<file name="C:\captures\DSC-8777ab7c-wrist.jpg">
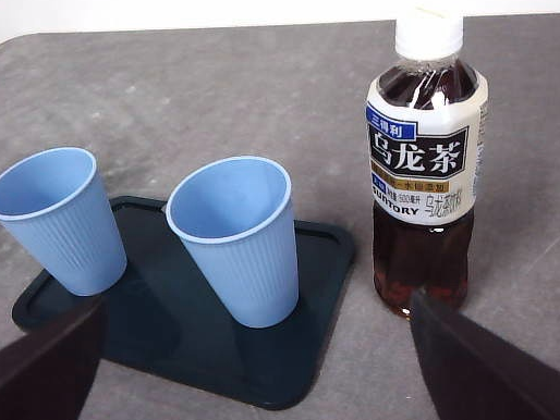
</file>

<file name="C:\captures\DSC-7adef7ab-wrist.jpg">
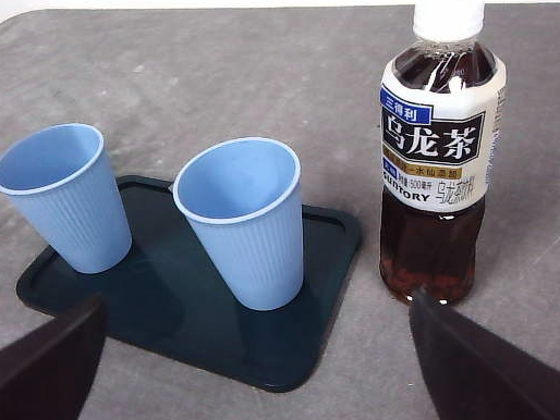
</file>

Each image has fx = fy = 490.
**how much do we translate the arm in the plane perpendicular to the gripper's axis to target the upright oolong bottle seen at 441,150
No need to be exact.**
9 cm to the right, 0 cm up

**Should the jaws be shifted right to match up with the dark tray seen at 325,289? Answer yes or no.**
yes

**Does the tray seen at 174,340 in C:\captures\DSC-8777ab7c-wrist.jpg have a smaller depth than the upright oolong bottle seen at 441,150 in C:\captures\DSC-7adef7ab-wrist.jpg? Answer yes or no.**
no

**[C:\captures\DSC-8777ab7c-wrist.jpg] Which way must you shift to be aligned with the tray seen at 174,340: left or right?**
left

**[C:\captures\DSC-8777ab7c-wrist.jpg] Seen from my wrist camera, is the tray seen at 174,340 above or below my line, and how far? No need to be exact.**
16 cm down

